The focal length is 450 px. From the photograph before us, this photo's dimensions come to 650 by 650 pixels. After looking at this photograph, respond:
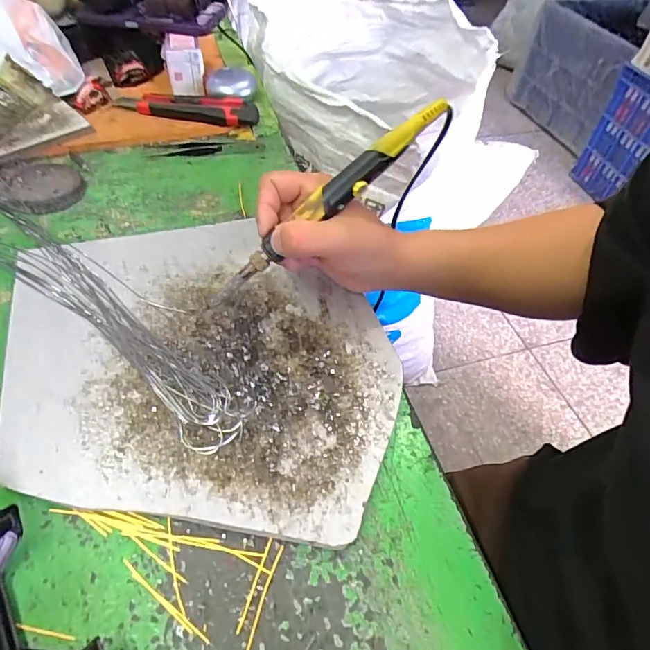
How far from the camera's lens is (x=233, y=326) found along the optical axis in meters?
0.33

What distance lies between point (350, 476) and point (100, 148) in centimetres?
44.0

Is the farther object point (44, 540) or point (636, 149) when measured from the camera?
point (636, 149)

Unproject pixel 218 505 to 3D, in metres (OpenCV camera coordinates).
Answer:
(-0.059, 0.101, 0.250)

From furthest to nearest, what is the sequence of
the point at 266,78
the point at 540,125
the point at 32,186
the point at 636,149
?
the point at 540,125 → the point at 636,149 → the point at 266,78 → the point at 32,186

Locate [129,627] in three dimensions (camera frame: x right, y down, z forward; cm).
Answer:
(-9.7, 15.0, 22.1)

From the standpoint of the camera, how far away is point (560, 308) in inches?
13.96

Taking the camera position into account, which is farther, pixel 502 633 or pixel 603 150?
pixel 603 150

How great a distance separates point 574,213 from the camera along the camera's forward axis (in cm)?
34.0

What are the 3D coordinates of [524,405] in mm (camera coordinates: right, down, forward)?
(511, 205, 1142)

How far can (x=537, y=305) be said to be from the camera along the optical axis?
0.35 metres

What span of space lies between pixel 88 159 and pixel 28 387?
0.29m

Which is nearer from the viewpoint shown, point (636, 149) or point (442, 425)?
point (442, 425)

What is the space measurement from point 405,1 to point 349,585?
74.0 cm

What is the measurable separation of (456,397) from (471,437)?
10.4 centimetres

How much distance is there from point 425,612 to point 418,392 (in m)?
0.90

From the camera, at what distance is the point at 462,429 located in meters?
1.09

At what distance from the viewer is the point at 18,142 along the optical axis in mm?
458

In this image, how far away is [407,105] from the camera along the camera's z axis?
799mm

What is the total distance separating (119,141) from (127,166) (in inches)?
1.63

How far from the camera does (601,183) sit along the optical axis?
1.74 m

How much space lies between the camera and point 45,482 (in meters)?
0.25

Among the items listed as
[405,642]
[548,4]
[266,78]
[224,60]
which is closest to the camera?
[405,642]
